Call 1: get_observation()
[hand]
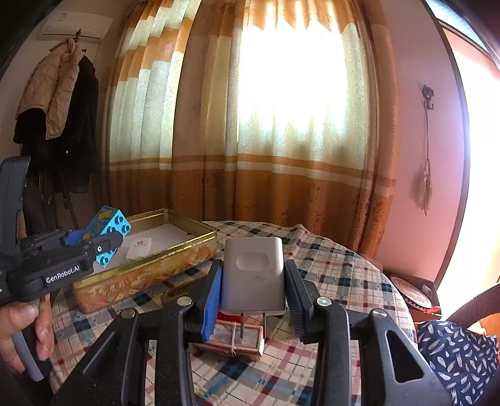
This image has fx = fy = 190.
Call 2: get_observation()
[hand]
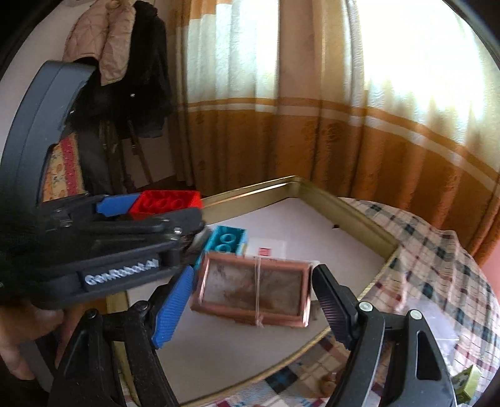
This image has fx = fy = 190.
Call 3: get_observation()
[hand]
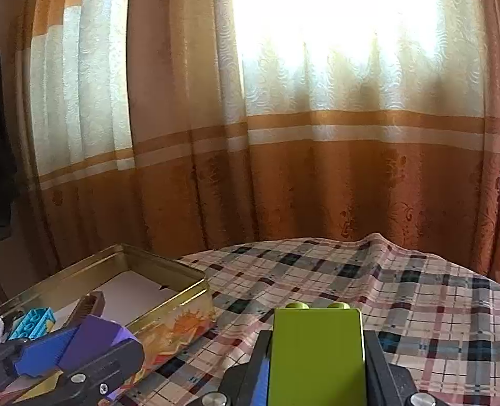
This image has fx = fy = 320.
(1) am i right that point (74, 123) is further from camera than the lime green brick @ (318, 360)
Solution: Yep
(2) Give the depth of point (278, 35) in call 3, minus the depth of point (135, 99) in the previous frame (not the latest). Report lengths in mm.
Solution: -124 mm
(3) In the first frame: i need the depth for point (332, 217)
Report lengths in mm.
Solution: 710 mm
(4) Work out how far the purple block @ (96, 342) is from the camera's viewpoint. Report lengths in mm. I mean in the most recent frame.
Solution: 144 mm
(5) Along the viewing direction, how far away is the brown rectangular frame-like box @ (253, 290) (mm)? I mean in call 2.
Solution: 106 mm
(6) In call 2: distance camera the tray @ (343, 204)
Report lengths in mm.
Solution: 242 mm
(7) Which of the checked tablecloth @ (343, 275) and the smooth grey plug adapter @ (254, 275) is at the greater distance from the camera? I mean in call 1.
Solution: The checked tablecloth
